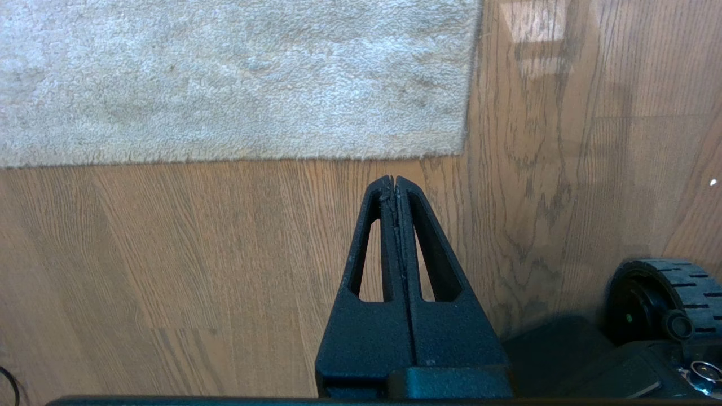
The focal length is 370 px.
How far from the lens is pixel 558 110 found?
0.423 m

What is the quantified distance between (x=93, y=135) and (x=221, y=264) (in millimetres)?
234

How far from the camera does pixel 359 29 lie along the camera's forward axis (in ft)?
1.274

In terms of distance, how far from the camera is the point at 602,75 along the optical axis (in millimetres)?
404

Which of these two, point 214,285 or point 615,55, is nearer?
point 615,55

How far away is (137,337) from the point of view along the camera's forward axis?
61.1 cm

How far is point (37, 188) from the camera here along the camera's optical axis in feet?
1.659

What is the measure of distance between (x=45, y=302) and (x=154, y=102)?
0.419 m

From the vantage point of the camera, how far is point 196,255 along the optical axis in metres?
0.535

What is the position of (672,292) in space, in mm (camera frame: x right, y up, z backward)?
(346, -91, -403)

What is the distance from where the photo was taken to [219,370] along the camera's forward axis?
24.77 inches

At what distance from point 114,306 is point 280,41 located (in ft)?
1.636

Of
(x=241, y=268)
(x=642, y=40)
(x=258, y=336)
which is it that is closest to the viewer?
(x=642, y=40)

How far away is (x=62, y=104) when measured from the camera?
443 mm

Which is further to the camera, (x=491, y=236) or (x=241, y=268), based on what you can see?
(x=241, y=268)

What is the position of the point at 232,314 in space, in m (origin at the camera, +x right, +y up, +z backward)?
(-0.205, -0.165, -0.578)

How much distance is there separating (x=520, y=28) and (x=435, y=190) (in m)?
0.204
